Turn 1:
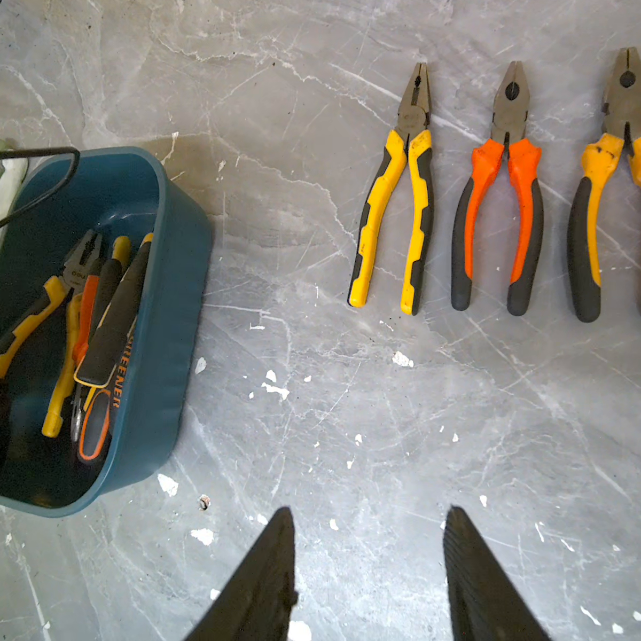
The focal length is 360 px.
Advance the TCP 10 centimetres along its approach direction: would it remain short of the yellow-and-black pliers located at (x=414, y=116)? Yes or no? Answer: yes
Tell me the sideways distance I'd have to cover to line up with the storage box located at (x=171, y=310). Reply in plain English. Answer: About 14.1 centimetres left, I think.
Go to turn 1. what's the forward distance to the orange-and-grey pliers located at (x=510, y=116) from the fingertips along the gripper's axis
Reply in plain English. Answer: 21.5 centimetres.
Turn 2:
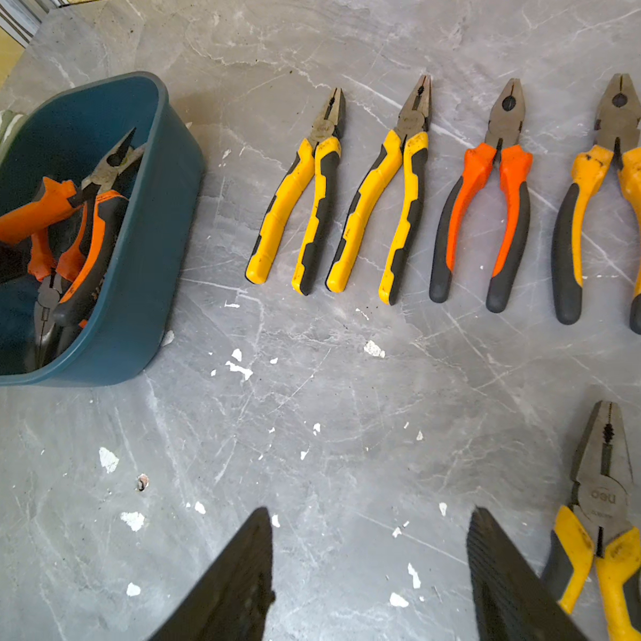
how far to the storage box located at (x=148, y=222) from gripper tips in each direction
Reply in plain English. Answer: 15.7 centimetres left, 3.2 centimetres up and 20.0 centimetres forward to get there.
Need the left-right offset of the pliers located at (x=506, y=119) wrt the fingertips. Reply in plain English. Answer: Best guess: 9.8 centimetres right.
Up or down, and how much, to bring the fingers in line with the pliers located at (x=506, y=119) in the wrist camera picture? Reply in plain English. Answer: Approximately 9.4 centimetres up.
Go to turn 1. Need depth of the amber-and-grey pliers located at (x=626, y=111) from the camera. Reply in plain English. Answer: Close to 22.4 centimetres.
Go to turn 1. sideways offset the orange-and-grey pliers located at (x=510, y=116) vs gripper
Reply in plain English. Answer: Looks like 9.8 centimetres right.
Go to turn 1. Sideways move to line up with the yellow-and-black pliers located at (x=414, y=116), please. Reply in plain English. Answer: Close to 3.6 centimetres right.
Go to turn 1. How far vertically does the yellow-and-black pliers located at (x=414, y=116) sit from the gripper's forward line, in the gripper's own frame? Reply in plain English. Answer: 9.6 centimetres up relative to the gripper axis.
